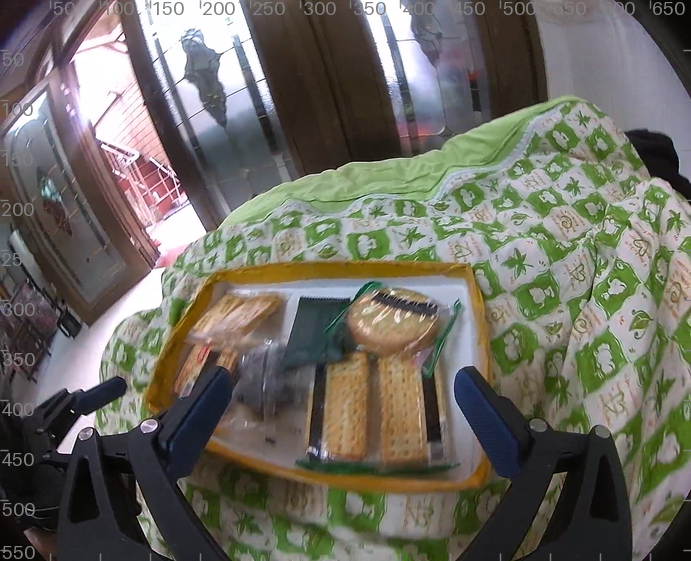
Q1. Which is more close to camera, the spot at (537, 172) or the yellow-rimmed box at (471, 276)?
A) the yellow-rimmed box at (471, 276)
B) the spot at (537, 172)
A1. A

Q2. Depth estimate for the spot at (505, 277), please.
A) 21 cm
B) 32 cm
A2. A

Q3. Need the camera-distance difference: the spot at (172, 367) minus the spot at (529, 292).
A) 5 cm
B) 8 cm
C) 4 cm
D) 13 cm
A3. C

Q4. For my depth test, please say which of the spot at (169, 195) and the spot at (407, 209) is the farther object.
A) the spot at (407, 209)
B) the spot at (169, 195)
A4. B

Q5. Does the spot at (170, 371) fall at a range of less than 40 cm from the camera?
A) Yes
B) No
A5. A

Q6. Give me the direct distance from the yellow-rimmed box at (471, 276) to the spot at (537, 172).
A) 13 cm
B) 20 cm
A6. B

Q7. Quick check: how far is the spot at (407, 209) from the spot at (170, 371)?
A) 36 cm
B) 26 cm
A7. A

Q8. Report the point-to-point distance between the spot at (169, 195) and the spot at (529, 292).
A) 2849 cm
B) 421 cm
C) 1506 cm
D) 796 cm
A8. B

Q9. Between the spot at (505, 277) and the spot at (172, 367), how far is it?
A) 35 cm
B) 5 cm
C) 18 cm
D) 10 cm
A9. A

